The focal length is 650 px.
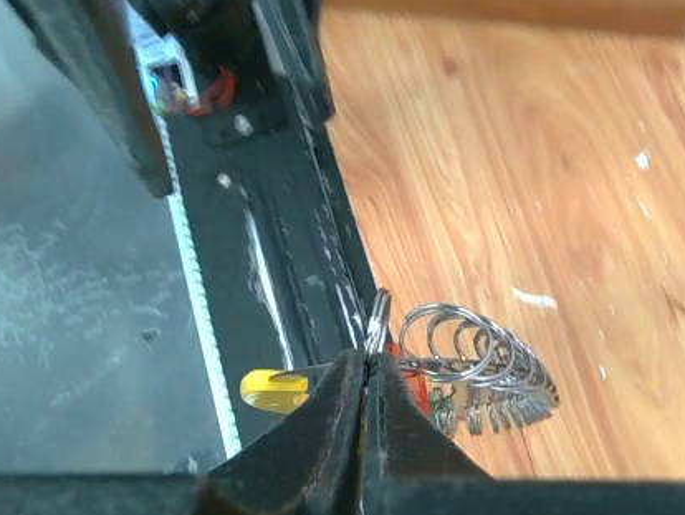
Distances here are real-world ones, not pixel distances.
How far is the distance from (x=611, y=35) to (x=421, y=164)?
7.40 inches

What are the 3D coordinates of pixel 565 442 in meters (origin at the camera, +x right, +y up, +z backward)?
(0.156, -0.130, -0.436)

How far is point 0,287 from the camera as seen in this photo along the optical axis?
0.586 meters

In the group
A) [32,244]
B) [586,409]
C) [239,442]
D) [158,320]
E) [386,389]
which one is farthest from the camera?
[32,244]

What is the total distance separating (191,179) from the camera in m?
0.569

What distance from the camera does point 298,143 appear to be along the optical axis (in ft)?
1.824

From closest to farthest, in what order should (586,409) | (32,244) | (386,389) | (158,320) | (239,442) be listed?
(386,389), (586,409), (239,442), (158,320), (32,244)

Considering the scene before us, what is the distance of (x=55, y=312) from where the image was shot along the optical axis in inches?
22.24

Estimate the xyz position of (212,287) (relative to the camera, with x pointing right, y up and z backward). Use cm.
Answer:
(-10.5, -2.5, -53.4)

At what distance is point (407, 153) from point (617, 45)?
19.1 centimetres

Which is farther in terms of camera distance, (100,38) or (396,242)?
(396,242)

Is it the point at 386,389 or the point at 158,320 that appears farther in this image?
the point at 158,320

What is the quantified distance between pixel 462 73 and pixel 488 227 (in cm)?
13.8

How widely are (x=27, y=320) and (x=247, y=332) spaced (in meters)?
0.201

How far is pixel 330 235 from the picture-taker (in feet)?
1.721

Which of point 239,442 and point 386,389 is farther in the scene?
point 239,442

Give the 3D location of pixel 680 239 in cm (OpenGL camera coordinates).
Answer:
(24.9, 1.4, -45.5)

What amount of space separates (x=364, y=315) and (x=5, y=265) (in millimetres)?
329

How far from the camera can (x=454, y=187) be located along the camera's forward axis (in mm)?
510

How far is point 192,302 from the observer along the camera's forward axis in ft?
1.756

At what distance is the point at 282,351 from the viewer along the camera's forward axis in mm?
504

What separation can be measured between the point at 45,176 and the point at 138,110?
531 mm

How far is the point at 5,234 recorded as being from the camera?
0.601 meters
